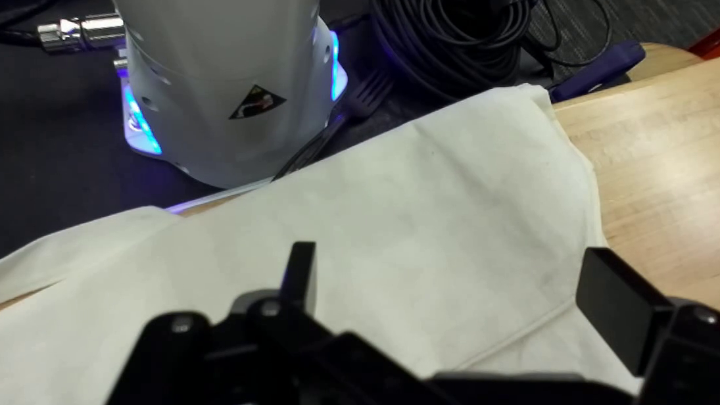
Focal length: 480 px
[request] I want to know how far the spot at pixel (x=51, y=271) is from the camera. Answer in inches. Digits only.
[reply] 9.5
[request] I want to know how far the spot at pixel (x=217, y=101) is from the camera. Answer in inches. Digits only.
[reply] 11.0
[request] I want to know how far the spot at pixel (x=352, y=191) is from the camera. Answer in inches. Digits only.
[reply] 11.0
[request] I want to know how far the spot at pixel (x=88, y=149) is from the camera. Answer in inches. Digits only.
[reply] 14.9
